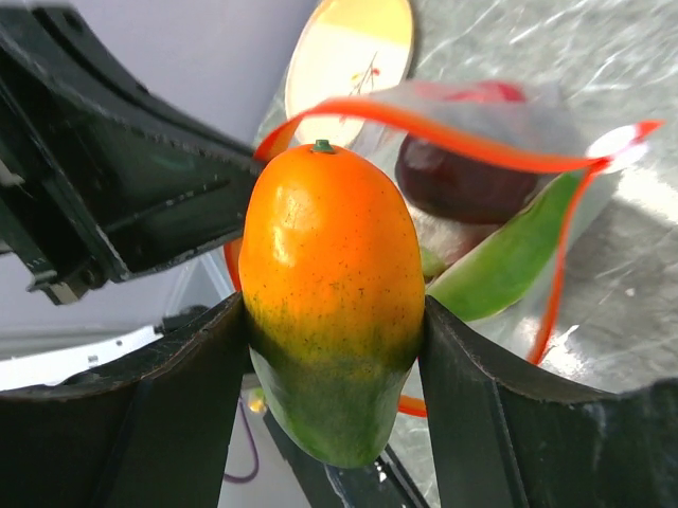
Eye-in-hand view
<question>distance from camera to point (x=495, y=471)? Don't use digits.</question>
<answer>seven centimetres</answer>
<question>Please compare point (x=540, y=40) and point (x=344, y=222) and say which is nearer to the camera.</question>
<answer>point (x=344, y=222)</answer>
<question>Is point (x=197, y=331) in excess of 19 centimetres from the lens? Return a boolean.</question>
<answer>false</answer>
<question>What depth does the camera see point (x=273, y=149) at? Don't use digits.</question>
<answer>seventeen centimetres</answer>
<question>Any idea how far point (x=197, y=331) is from point (x=315, y=54)? Don't use digits.</question>
<answer>fifty-one centimetres</answer>
<question>How far off is point (x=315, y=54) from whoever took this picture? Don't use digits.</question>
<answer>fifty-four centimetres</answer>
<question>Distance of point (x=498, y=401) from the lens? Don't use digits.</question>
<answer>seven centimetres</answer>
